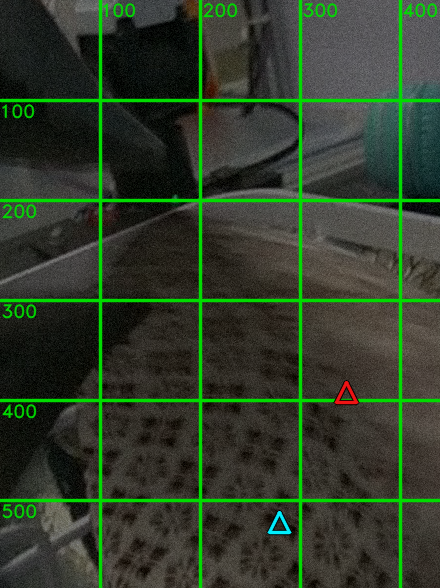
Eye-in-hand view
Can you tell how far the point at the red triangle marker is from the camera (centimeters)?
14.9
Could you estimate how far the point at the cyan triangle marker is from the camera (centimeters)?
16.9
